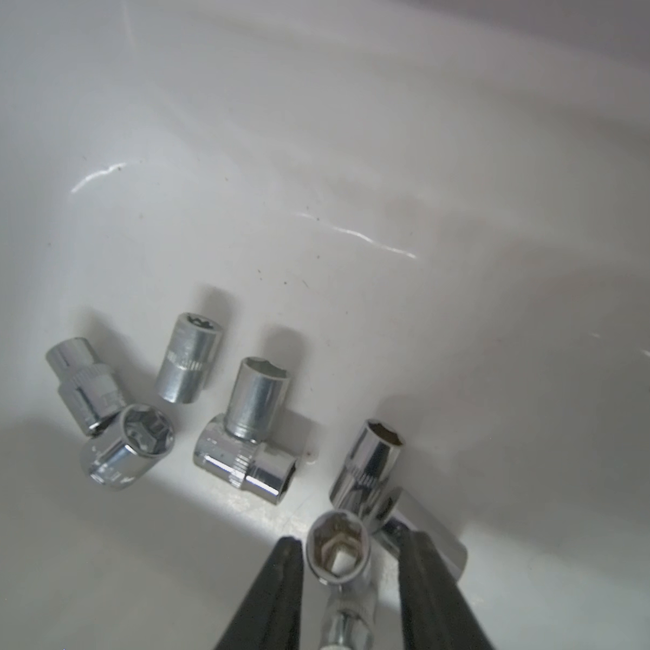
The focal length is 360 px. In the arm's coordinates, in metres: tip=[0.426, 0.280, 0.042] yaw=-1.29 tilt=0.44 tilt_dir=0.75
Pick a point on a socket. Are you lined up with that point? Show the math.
Socket: pixel (339, 555)
Spot straight below the gripper: (337, 545)
Error right in the picture ≈ 0.001 m
Error up in the picture ≈ -0.001 m
Picture right, in the arm's axes = (cos(yaw), sin(yaw)) = (cos(-1.29), sin(-1.29)) = (0.277, -0.961)
Picture up, in the arm's axes = (-sin(yaw), cos(yaw)) = (0.961, 0.277)
Move = error right · picture right + error up · picture up = 0.001 · (0.277, -0.961) + (-0.001) · (0.961, 0.277) = (-0.001, -0.001) m
Goal = tip + move = (0.426, 0.280) + (-0.001, -0.001) = (0.425, 0.279) m
Length of the move = √((-0.001)² + (-0.001)²) = 0.001 m
Lined up (within 0.02 m)? 0.001 < 0.02, so yes
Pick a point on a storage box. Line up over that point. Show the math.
Storage box: pixel (345, 140)
Spot straight below the gripper: (337, 545)
Error right in the picture ≈ -0.002 m
Error up in the picture ≈ 0.102 m
Picture right, in the arm's axes = (cos(yaw), sin(yaw)) = (cos(-1.29), sin(-1.29)) = (0.277, -0.961)
Picture up, in the arm's axes = (-sin(yaw), cos(yaw)) = (0.961, 0.277)
Move = error right · picture right + error up · picture up = -0.002 · (0.277, -0.961) + 0.102 · (0.961, 0.277) = (0.097, 0.030) m
Goal = tip + move = (0.426, 0.280) + (0.097, 0.030) = (0.523, 0.310) m
Length of the move = √(0.097² + 0.030²) = 0.102 m
Lined up to begin with (within 0.02 m)? 0.102 ≥ 0.02, so no
